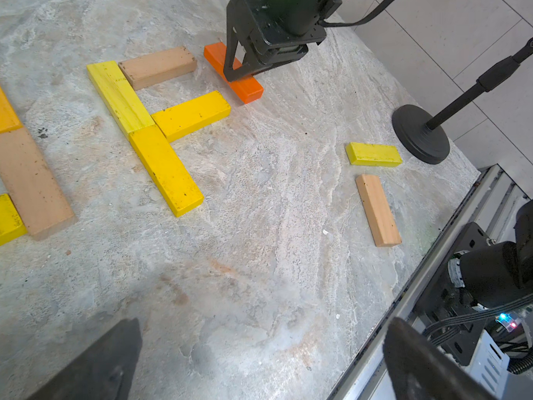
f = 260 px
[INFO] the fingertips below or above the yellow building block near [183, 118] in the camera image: Below
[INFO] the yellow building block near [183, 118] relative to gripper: Left: 8.5 cm, up: 1.7 cm, forward: 21.7 cm
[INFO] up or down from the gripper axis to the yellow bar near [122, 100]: Up
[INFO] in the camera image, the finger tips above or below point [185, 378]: Above
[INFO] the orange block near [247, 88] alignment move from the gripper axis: Left: 1.8 cm, up: 3.8 cm
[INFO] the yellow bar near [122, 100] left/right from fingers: Left: 14.2 cm
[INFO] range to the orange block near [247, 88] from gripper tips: 28.1 cm
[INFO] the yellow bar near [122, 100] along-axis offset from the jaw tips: 20.7 cm
